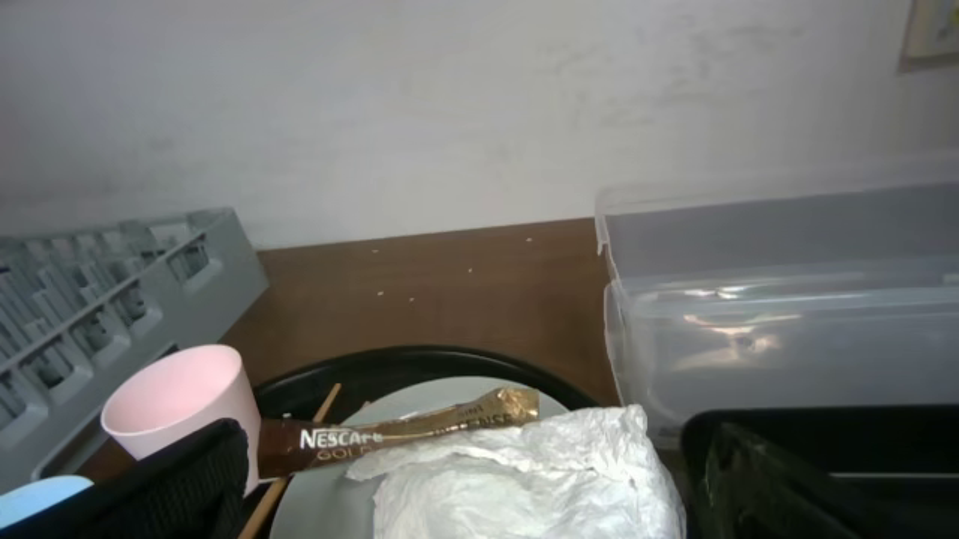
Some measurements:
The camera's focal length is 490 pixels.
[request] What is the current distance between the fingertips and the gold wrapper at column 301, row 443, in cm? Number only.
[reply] 23.2
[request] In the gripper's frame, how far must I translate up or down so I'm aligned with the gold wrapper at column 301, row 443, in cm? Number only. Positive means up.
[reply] -14.5
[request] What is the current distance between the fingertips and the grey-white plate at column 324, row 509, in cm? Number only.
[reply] 24.2
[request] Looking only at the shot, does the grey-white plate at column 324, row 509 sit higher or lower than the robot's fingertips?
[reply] lower
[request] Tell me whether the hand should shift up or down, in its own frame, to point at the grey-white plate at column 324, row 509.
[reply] down
